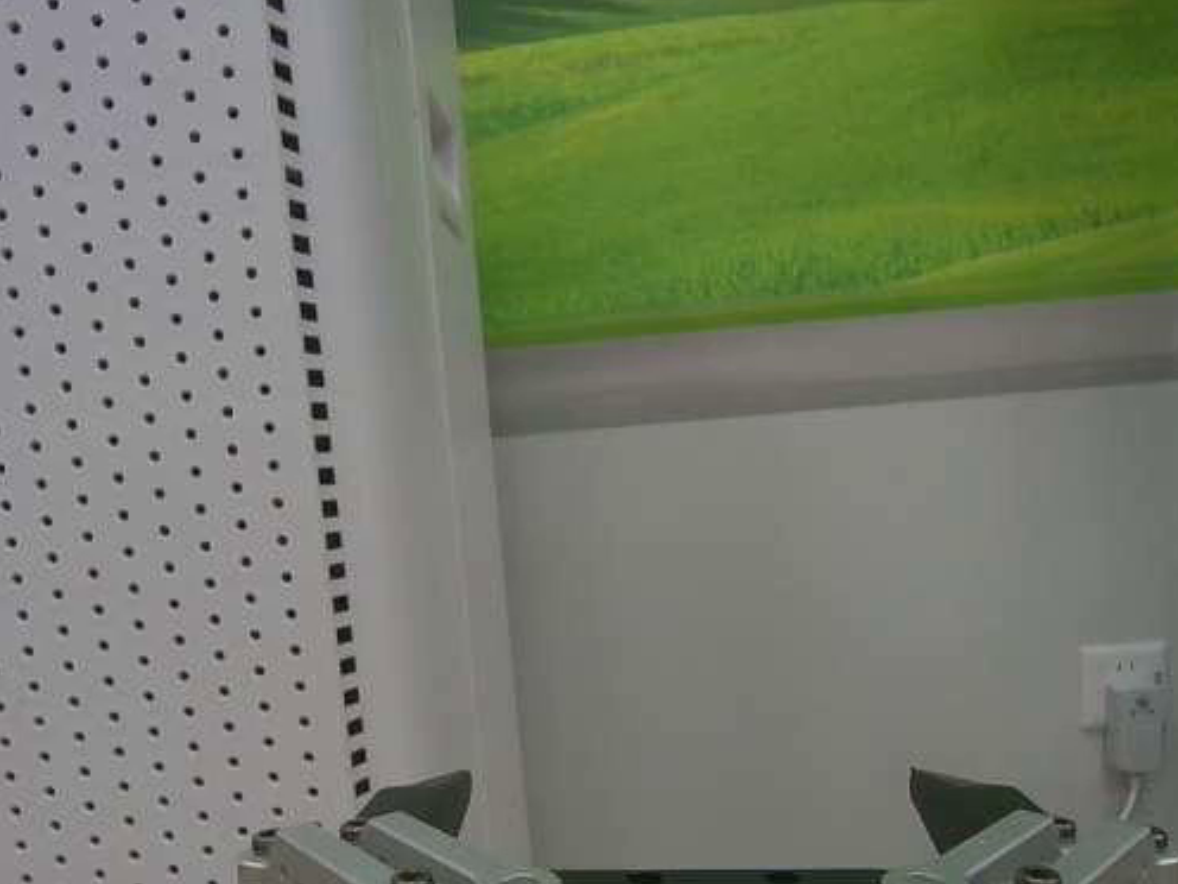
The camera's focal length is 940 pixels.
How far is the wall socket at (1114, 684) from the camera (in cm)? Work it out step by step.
Real size ≈ 8.5 cm
Opposite edges: (1081, 687), (1169, 681)
Size in the image = √((1169 - 1081)² + (687 - 681)²) = 88 px
Depth = focal length × real size / size in the image = 940 × 8.5 / 88 = 90.8 cm
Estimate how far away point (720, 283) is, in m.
0.91
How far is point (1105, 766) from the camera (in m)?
0.95
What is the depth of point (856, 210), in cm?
89.5
